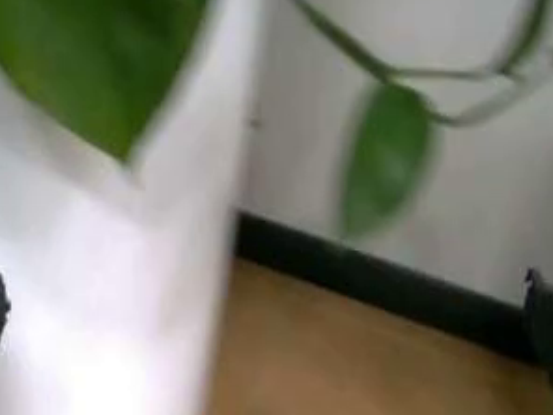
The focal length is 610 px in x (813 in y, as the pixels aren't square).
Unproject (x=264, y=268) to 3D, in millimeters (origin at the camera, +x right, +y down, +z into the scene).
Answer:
(-21, 73, 966)

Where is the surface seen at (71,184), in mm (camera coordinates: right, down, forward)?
(-149, -13, 427)

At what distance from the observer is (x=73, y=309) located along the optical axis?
46.7 cm

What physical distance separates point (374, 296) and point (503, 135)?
247mm

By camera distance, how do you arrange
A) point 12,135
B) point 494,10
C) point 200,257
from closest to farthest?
1. point 12,135
2. point 200,257
3. point 494,10

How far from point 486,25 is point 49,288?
0.619m

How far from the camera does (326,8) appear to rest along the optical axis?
0.851 metres

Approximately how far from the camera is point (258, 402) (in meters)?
0.751

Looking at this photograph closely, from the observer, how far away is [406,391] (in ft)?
2.707

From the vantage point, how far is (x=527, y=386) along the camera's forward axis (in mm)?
883

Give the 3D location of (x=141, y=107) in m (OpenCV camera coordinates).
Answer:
(-0.075, -0.041, 0.331)

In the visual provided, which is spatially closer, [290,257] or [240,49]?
[240,49]

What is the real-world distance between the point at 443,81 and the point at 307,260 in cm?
27.6

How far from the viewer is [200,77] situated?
1.474 feet

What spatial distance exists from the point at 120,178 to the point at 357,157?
0.566 ft

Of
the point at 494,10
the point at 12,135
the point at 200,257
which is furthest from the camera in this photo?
the point at 494,10

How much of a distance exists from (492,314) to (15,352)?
0.697 metres

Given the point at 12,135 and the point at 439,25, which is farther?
the point at 439,25

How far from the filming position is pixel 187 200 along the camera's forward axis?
49.5 cm

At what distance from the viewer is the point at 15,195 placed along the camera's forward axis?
0.422 m

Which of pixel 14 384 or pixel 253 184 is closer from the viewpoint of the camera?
pixel 14 384

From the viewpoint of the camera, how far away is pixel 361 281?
0.948m

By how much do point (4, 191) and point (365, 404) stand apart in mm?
522
